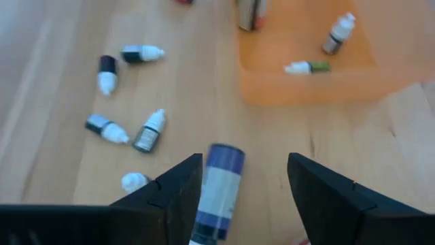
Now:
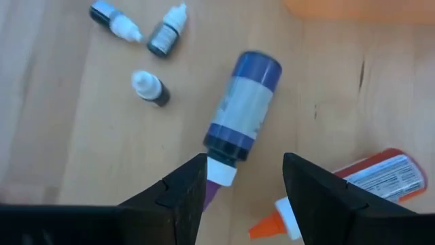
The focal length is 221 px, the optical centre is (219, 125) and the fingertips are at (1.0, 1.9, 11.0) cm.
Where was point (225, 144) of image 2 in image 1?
[204, 227]
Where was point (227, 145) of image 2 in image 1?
[206, 228]
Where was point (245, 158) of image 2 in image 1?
[224, 237]
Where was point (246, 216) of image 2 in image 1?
out of view
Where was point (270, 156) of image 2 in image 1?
[248, 228]
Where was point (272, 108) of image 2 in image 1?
[244, 185]
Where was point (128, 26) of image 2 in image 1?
[117, 133]
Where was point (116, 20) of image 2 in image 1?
[107, 129]
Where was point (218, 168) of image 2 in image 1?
out of view
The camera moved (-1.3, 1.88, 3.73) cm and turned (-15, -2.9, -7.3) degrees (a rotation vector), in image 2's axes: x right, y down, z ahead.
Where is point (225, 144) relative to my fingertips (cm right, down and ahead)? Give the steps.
Same point in image 1: (204, 227)
Lens distortion: small
With the camera's turn undone = (204, 227) rotated by (15, 2.9, 7.3) degrees = (208, 161)
Shift in x = 208 - 225 = -17 px
Pixels from centre = 208 - 219 = -11 px
Depth = (focal length * move right - pixels from centre * move ahead) / shift = (221 * (-1.3) - (-11) * 3.73) / (-17) = (-287.3 - (-41.03)) / (-17) = -246.27 / (-17) = 14.5 cm
Right of the camera = (x - centre x) * depth / focal length = (225 - 219) * 14.5 / 221 = 0.4 cm
Down from the camera = (y - centre y) * depth / focal length = (144 - 125) * 14.5 / 221 = 1.2 cm
From the fingertips = (right, down, depth) - fingertips = (0.4, 1.2, 14.5) - (1.0, 1.9, 11.0) = (-0.6, -0.7, 3.5) cm
Between the fingers? no
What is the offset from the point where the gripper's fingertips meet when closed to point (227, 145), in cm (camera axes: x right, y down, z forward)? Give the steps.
Same point in image 1: (206, 228)
Lens distortion: small
With the camera's turn undone = (206, 228) rotated by (15, 2.9, 7.3) degrees = (209, 162)
Shift in x = 209 - 227 = -18 px
Pixels from centre = 209 - 219 = -10 px
Depth = (focal length * move right - pixels from centre * move ahead) / shift = (221 * (-1.3) - (-10) * 3.73) / (-18) = (-287.3 - (-37.3)) / (-18) = -250 / (-18) = 13.9 cm
Right of the camera = (x - centre x) * depth / focal length = (227 - 219) * 13.9 / 221 = 0.5 cm
Down from the camera = (y - centre y) * depth / focal length = (145 - 125) * 13.9 / 221 = 1.3 cm
From the fingertips = (right, down, depth) - fingertips = (0.5, 1.3, 13.9) - (1.0, 1.9, 11.0) = (-0.5, -0.6, 2.9) cm
Between the fingers? no
